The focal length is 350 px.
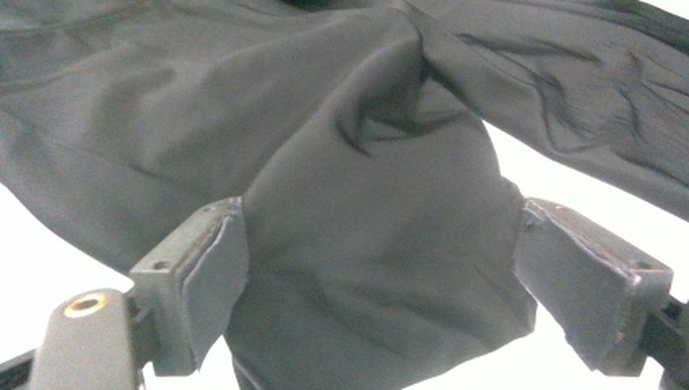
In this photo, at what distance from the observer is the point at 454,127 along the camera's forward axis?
0.653 ft

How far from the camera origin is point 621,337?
6.6 centimetres

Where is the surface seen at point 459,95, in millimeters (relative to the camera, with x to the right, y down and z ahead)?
(69, -61, 214)

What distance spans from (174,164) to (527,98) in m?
0.202

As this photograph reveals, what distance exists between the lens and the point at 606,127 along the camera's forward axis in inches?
8.30

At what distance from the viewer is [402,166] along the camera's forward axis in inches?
7.13

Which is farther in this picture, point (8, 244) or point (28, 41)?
point (28, 41)

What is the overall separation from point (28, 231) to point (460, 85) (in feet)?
0.739

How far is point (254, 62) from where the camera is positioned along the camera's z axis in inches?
7.88

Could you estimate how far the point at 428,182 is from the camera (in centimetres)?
17.6

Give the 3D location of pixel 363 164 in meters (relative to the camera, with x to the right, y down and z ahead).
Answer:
(0.009, -0.015, 0.177)

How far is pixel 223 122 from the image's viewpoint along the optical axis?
17.9 centimetres

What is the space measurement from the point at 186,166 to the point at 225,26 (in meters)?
0.104

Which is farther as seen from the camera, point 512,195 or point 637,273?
point 512,195

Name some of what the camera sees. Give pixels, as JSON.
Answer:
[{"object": "bunched fabric", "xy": [366, 244]}]

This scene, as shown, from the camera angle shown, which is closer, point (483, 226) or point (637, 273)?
point (637, 273)

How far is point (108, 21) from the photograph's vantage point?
0.211 metres

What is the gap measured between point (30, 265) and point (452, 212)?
0.576ft
